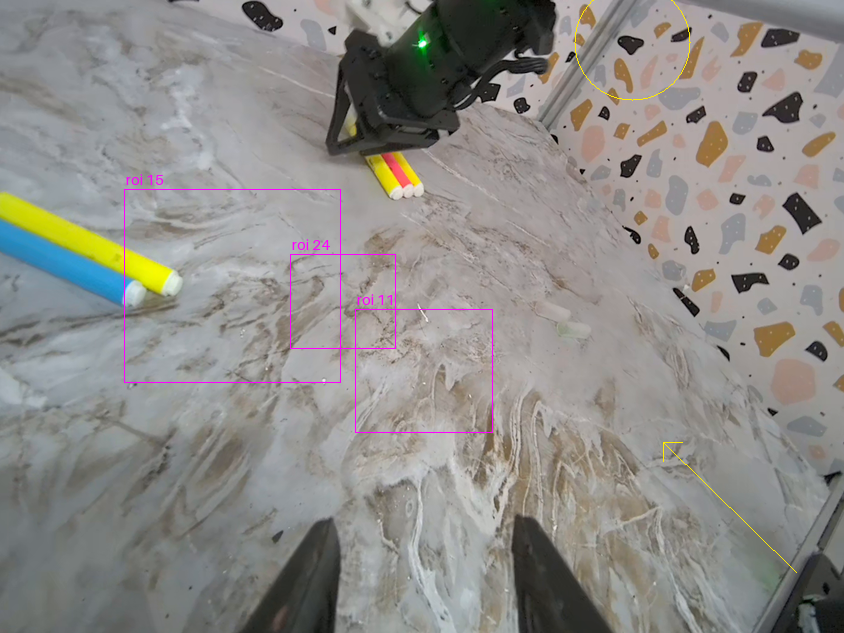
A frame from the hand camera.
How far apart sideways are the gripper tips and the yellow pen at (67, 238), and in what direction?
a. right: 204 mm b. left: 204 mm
b. left: 204 mm
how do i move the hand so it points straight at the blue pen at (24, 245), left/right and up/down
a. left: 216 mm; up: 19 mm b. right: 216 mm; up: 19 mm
a. left: 216 mm; up: 19 mm
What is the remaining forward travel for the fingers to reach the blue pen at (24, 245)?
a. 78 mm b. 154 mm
b. 154 mm
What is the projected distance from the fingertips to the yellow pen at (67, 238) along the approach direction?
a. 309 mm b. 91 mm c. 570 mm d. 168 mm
d. 168 mm
